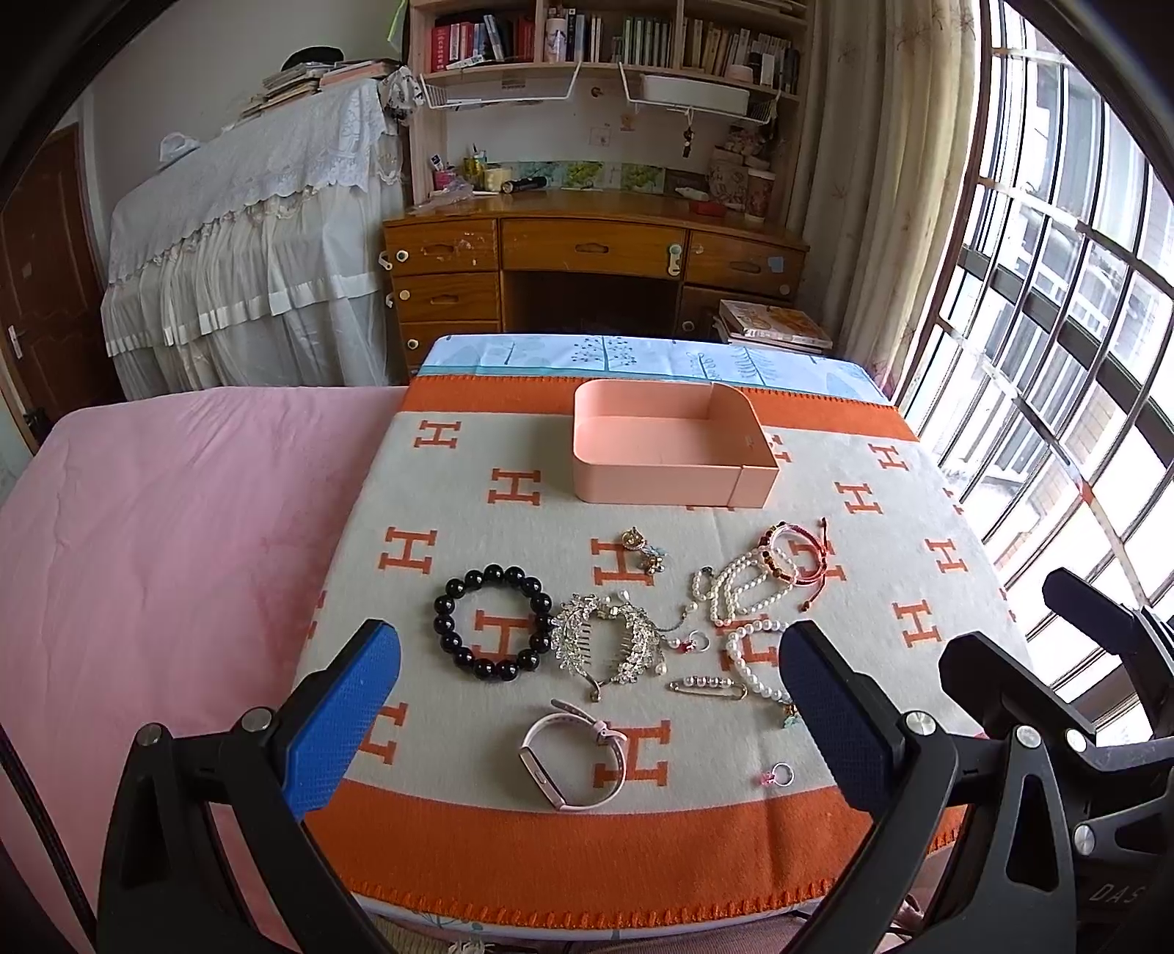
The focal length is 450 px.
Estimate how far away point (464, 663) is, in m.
0.280
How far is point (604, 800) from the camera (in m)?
0.213
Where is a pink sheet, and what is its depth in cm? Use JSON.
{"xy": [234, 492], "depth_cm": 55.1}
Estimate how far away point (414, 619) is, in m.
0.308
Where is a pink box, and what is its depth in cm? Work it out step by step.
Pixel: (650, 442)
Endpoints: (573, 439), (769, 447)
Apparent size = √((769 − 573)² + (447 − 439)²) = 196 px
True size ≈ 18.9 cm
Depth = focal length × true size / apparent size = 450 × 18.9 / 196 = 43.4 cm
